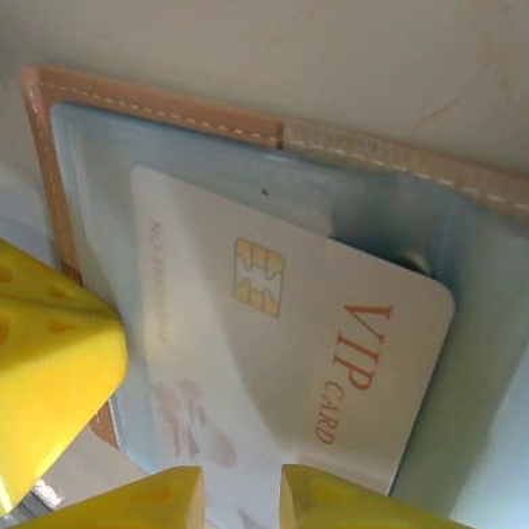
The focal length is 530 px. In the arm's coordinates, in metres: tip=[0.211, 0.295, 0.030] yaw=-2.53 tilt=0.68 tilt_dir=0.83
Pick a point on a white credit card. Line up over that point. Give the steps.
White credit card: pixel (292, 317)
Spot straight below the gripper: (280, 451)
Error right in the image ≈ 0.000 m
Error up in the image ≈ 0.031 m
Image right, in the arm's axes = (cos(yaw), sin(yaw)) = (cos(-2.53), sin(-2.53)) = (-0.819, -0.574)
Image up, in the arm's axes = (-sin(yaw), cos(yaw)) = (0.574, -0.819)
Move = error right × image right + error up × image up = 0.000 × (-0.819, -0.574) + 0.031 × (0.574, -0.819) = (0.018, -0.025) m
New position = tip + move = (0.211, 0.295) + (0.018, -0.025) = (0.229, 0.270) m
Distance to move = √(0.018² + (-0.025)²) = 0.031 m
Already lined up (within 0.02 m)? 0.031 ≥ 0.02, so no
